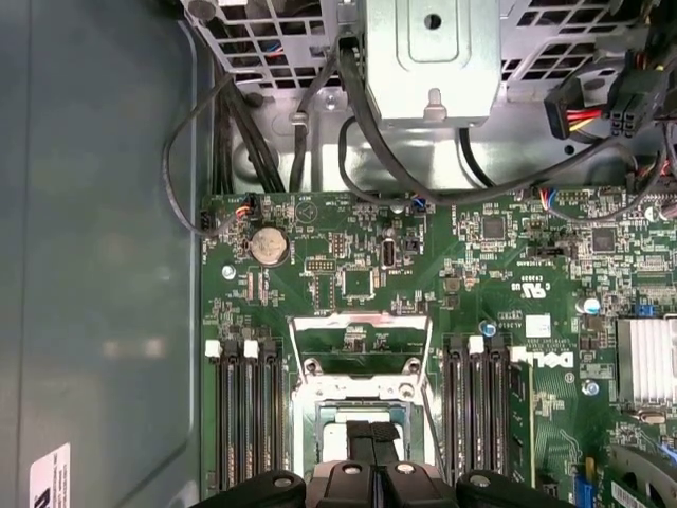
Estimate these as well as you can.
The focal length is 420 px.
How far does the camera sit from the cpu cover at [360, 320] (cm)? Approx. 22.8 centimetres
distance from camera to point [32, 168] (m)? Approx. 0.118 metres
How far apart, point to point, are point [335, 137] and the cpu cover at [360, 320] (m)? Approx. 0.109 metres
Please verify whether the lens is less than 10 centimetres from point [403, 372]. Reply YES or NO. NO
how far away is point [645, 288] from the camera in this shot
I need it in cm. Approx. 22.0 centimetres
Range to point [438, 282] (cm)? Approx. 22.8 centimetres
